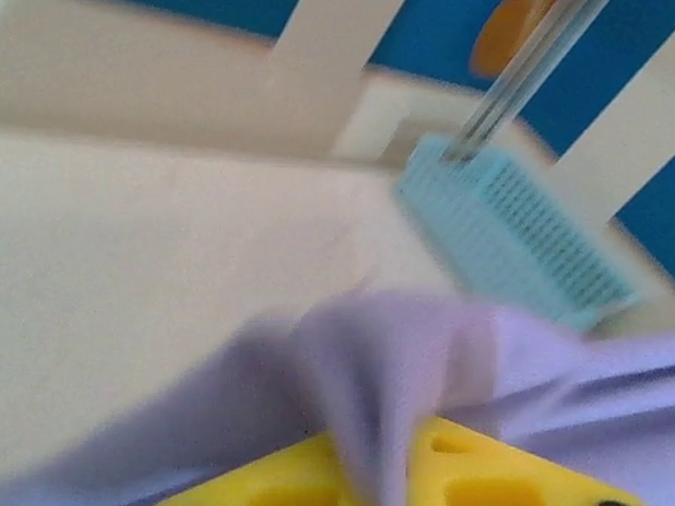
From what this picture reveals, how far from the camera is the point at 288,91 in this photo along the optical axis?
64.5cm

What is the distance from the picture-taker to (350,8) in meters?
0.598

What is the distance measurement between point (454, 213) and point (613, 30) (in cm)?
33.4

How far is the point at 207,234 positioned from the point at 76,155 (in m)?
0.130

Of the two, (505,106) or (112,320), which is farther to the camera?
(505,106)

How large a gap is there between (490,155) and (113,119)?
1.692ft

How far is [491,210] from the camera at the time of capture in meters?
0.881

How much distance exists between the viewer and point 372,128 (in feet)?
2.518

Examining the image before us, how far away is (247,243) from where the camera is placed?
0.562 meters

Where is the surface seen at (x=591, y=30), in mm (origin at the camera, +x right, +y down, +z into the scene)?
(342, -300, 758)

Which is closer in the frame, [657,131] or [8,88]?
[8,88]

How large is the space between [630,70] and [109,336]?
682 millimetres

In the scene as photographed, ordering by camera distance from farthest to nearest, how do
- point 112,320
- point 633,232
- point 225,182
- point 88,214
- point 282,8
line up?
point 633,232 > point 225,182 > point 282,8 > point 88,214 > point 112,320

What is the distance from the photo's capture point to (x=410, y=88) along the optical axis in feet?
2.435

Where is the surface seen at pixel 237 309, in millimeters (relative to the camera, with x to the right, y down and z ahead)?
(-81, 46, 499)

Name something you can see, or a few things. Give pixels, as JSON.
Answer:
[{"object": "fabric", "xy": [401, 347]}]

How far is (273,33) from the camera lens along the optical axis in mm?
576

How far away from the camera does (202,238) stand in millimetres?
537
